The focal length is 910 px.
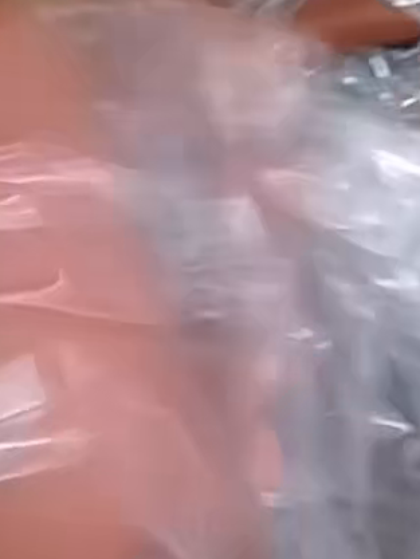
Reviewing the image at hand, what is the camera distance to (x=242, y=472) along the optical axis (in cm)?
26.4

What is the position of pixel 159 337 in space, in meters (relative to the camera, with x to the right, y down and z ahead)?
(-0.013, 0.014, 0.233)

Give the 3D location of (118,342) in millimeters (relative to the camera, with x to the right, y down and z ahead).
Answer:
(-23, 15, 226)

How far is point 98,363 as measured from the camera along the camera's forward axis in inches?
8.77

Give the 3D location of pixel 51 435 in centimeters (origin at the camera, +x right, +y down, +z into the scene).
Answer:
(-3.7, 3.6, 21.5)

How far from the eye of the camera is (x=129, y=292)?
0.23 metres

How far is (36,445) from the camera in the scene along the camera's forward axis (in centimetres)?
21.2

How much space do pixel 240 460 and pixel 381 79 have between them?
473 millimetres

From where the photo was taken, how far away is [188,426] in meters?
0.24

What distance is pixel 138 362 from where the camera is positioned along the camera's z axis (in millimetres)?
229

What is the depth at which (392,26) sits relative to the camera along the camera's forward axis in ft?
2.16

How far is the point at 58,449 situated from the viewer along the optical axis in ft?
0.70

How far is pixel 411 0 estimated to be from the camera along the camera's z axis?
2.147 ft
